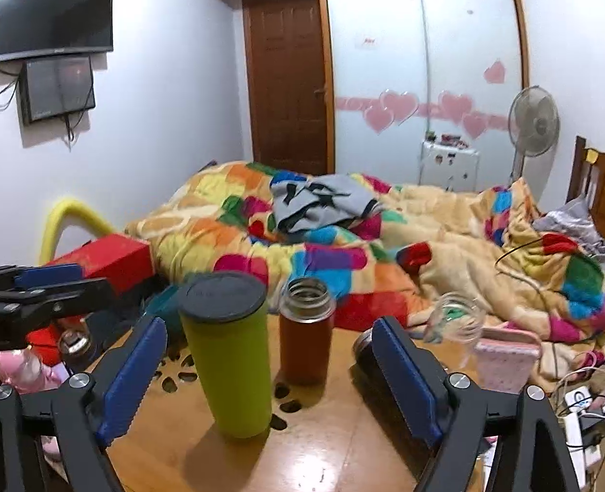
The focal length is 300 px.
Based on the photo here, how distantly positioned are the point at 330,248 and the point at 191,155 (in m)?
1.805

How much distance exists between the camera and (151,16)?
131.7 centimetres

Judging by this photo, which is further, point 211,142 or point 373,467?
point 211,142

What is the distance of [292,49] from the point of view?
237.6 centimetres

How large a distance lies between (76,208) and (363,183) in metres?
1.331

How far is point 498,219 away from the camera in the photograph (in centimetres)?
82.5

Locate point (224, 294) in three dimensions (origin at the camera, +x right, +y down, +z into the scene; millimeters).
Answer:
(-55, 34, 205)

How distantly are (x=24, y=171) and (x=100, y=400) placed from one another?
4.597 feet

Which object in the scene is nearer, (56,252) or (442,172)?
(56,252)

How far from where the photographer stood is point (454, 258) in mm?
622

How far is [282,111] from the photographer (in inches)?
106.14

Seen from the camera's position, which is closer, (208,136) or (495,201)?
(495,201)

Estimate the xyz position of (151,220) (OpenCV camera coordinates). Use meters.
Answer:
(-0.424, -0.072, 0.759)

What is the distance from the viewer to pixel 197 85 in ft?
6.549

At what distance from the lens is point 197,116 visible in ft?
6.803

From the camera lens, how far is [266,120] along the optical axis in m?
2.780

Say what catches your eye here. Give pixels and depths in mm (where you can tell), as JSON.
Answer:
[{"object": "brown bottle", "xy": [305, 331], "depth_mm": 293}, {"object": "pink case", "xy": [506, 355], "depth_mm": 423}, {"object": "clear glass jar", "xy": [456, 322]}]

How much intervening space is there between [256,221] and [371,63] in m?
1.615
